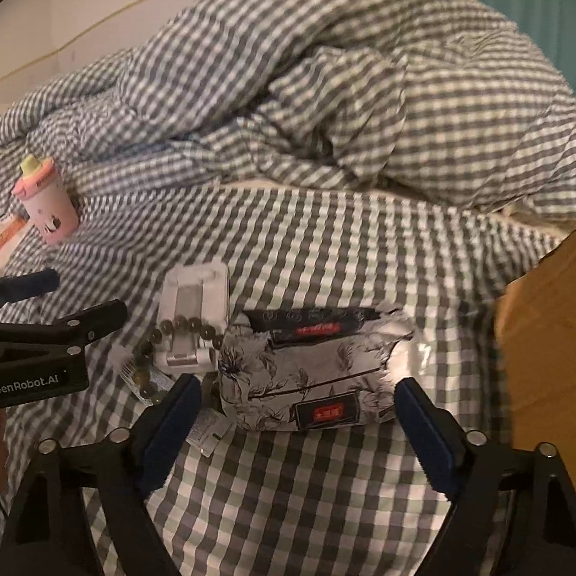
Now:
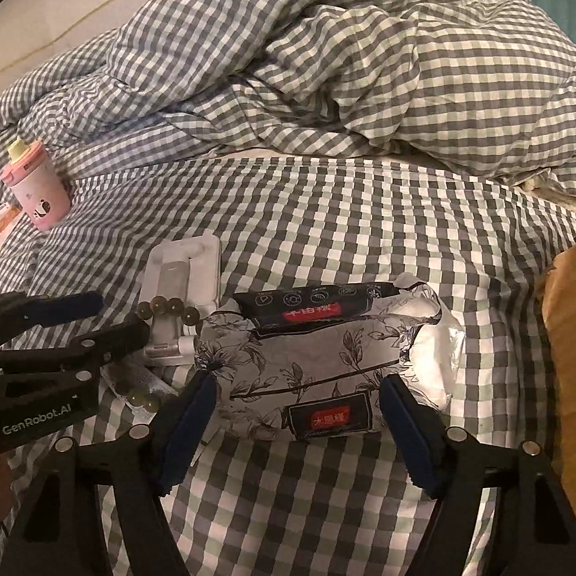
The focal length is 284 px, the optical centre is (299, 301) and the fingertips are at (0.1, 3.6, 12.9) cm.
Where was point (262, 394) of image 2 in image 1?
[276, 394]
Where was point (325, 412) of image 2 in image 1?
[324, 408]
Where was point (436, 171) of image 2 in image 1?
[418, 203]
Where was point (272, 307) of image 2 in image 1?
[277, 323]
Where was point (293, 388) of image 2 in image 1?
[300, 388]
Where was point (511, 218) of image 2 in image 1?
[484, 245]
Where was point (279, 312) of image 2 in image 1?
[286, 327]
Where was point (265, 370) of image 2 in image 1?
[276, 374]
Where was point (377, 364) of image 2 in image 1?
[363, 371]
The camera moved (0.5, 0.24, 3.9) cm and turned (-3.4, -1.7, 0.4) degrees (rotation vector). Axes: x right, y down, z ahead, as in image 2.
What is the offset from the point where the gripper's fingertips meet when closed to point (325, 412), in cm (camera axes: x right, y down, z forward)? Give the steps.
Same point in image 1: (324, 408)
Lens distortion: small
Corrected for the turn = (324, 408) rotated by (3.4, 1.7, -0.4) degrees = (333, 389)
Shift in y = 389 − 412 = -23 px
Pixels from centre = 389 − 301 = 88 px
Depth = (focal length × move down − pixels from centre × move ahead) / shift = (284 × 0.24 − 88 × 3.9) / (-23) = (68.16 − 343.2) / (-23) = -275.04 / (-23) = 12.0 cm
Right of the camera ≈ 1.2 cm
Down from the camera ≈ 5.0 cm
From the fingertips = (right, down, depth) − fingertips = (1.2, 5.0, 12.0) − (0.1, 3.6, 12.9) = (1.1, 1.4, -0.9) cm
If I closed now, would that point be between the fingertips? maybe
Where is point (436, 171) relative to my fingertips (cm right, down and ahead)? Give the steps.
Same point in image 1: (418, 203)
Lens distortion: too large to triangulate
Depth by eye ≈ 24.6 cm
Right of the camera ≈ 14.3 cm
Down from the camera ≈ -13.5 cm
From the fingertips = (right, down, depth) − fingertips = (14.3, -13.5, 24.6) − (0.1, 3.6, 12.9) = (14.2, -17.1, 11.7) cm
If I closed now, would that point be between the fingertips? no
